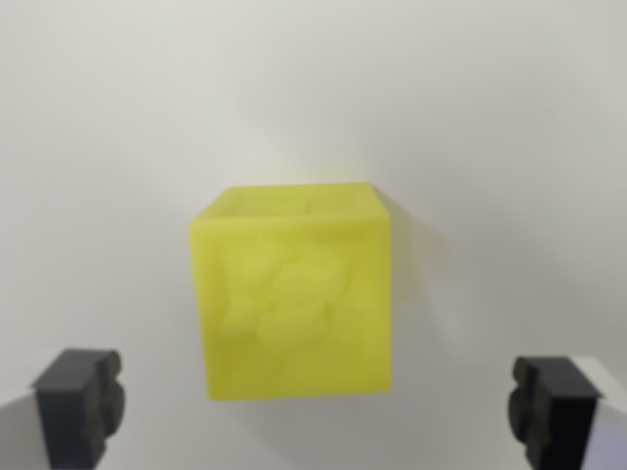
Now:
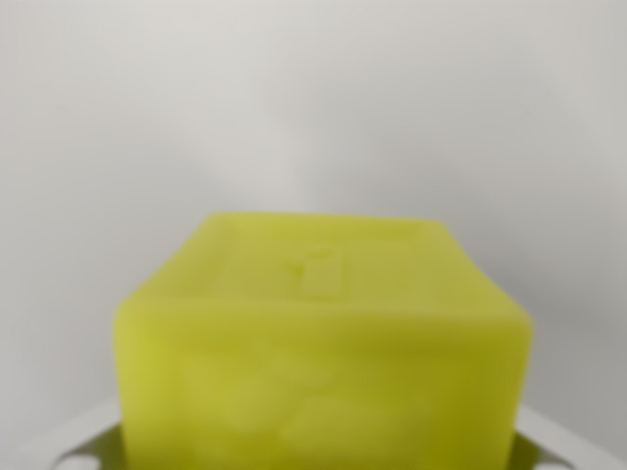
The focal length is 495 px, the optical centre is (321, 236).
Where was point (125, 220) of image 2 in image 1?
[67, 279]
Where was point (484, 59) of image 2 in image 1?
[495, 50]
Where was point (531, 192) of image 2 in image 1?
[564, 210]
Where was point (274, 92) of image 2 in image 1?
[235, 110]
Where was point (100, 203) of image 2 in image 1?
[34, 260]
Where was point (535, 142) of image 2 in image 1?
[565, 149]
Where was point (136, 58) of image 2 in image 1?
[60, 81]
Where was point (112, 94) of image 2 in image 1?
[34, 127]
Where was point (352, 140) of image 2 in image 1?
[337, 162]
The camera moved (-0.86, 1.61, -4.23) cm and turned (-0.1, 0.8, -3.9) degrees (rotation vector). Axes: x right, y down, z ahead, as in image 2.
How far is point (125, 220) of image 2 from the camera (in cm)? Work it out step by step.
In image 1: (67, 279)
Lens distortion: small
With the camera's turn undone = (67, 279) rotated by (0.1, -0.8, 3.9) degrees = (56, 261)
Shift in x = 56 - 125 = -69 px
Pixels from centre = 56 - 321 = -265 px
Depth = (focal length * move right - pixels from centre * move ahead) / shift = (495 * (-0.86) - (-265) * (-4.23)) / (-69) = (-425.7 - 1120.95) / (-69) = -1546.65 / (-69) = 22.4 cm
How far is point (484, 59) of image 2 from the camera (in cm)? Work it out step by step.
In image 1: (495, 50)
Lens distortion: small
With the camera's turn undone = (495, 50) rotated by (0.1, -0.8, 3.9) degrees = (500, 62)
Shift in x = 500 - 484 = 16 px
Pixels from centre = 500 - 321 = 179 px
Depth = (focal length * move right - pixels from centre * move ahead) / shift = (495 * (-0.86) - 179 * (-4.23)) / 16 = (-425.7 - (-757.17)) / 16 = 331.47 / 16 = 20.7 cm
